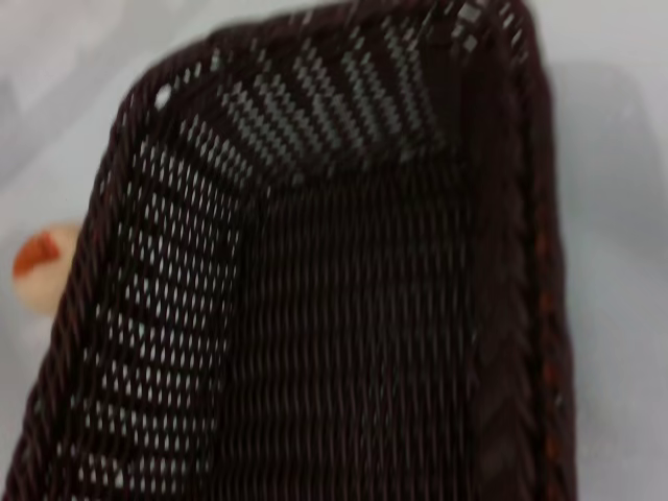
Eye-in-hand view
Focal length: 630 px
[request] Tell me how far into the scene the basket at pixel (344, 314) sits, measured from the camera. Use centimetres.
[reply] It's roughly 33.4 cm from the lens.
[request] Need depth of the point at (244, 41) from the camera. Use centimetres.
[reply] About 30.5 cm.
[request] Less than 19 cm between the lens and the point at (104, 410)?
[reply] no
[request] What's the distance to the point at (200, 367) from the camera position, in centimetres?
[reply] The depth is 34.4 cm.
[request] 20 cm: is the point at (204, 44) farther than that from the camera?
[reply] yes
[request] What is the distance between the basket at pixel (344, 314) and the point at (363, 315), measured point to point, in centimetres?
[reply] Around 1.1 cm.
